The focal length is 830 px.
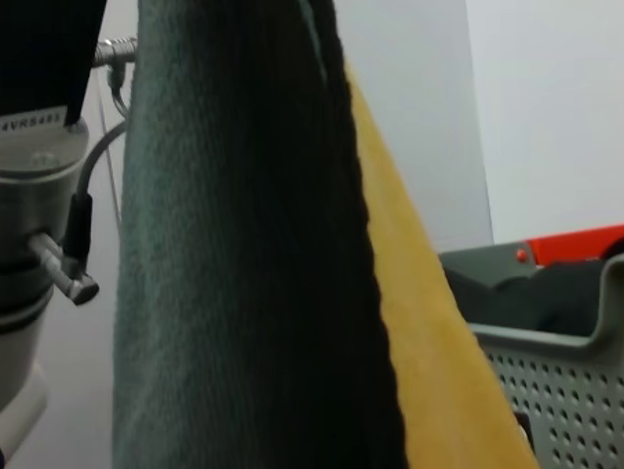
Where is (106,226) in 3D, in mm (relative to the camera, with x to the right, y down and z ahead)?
(-176, -7, 733)

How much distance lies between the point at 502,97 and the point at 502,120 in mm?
24

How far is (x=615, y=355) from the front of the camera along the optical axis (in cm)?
33.8

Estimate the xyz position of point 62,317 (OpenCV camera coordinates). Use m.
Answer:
(-0.208, 0.070, 0.717)

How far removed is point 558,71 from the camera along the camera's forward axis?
2.535 ft

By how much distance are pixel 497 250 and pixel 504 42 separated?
0.308m

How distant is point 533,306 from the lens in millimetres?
426

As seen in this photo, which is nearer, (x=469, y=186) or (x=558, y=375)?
(x=558, y=375)

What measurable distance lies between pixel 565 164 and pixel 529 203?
66mm

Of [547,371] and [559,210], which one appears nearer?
[547,371]

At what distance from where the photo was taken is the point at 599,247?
65.1cm

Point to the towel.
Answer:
(232,260)

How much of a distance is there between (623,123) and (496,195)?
192mm

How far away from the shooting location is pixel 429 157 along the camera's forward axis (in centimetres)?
85.0

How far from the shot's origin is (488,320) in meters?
0.451

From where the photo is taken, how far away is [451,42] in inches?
34.21

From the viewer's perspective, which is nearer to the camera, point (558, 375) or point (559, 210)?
point (558, 375)

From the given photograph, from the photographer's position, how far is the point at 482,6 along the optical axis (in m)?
0.862

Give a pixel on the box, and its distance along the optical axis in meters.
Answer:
[546,294], 0.427 meters
